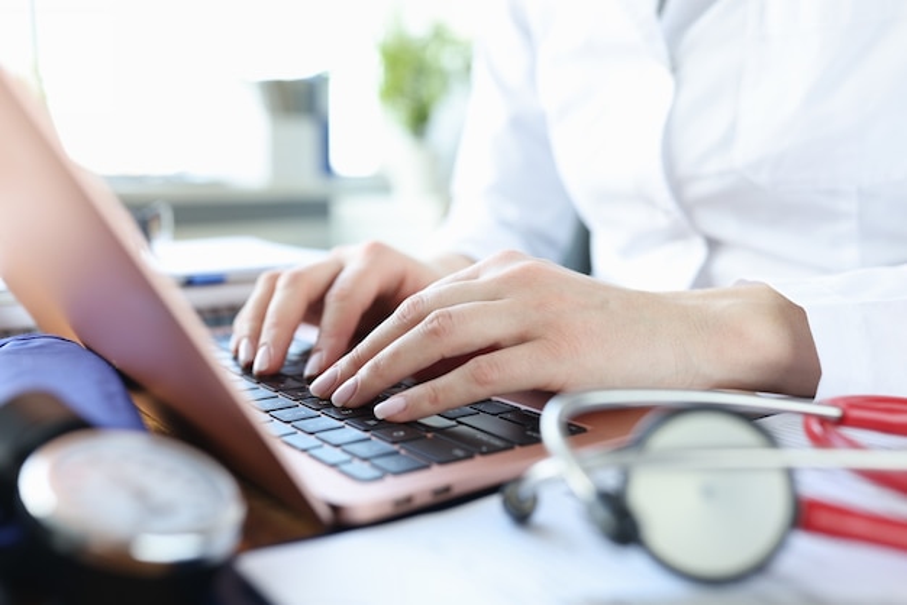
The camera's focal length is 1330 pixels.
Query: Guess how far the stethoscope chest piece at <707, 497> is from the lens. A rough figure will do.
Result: From the lens, the stethoscope chest piece at <707, 497> is about 0.35m away.
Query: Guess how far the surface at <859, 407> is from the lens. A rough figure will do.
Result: From the lens, the surface at <859, 407> is about 0.43m away.
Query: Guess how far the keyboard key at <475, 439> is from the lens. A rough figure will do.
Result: From the lens, the keyboard key at <475, 439> is about 0.44m away.
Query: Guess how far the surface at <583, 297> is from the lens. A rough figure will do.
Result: From the lens, the surface at <583, 297> is about 0.50m away.
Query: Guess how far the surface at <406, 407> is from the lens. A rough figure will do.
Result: From the lens, the surface at <406, 407> is about 0.45m away.
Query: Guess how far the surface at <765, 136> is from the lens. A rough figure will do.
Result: From the lens, the surface at <765, 136> is about 0.64m away.
